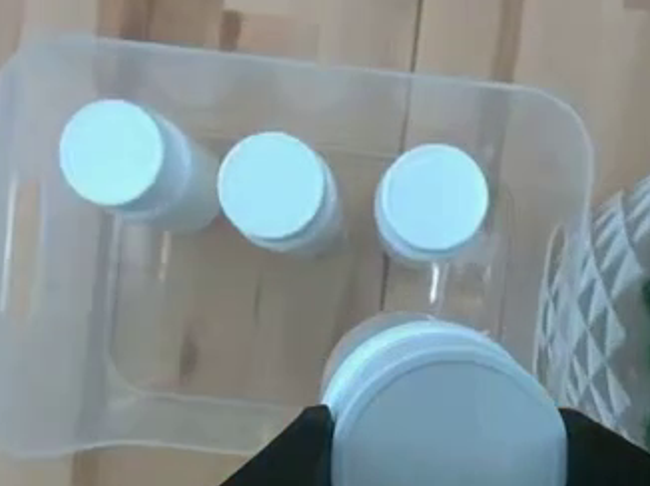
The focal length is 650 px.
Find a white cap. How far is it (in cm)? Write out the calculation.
Position in the image: (433, 188)
Edge pixels: (431, 144), (431, 259)
Span in pixels = 259 - 144 = 115 px
Physical span ≈ 4.0 cm
Distance = focal length × physical span / span in pixels = 650 × 4.0 / 115 = 22.6 cm
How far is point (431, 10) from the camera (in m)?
0.292
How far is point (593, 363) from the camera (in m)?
0.202
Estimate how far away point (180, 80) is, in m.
0.290
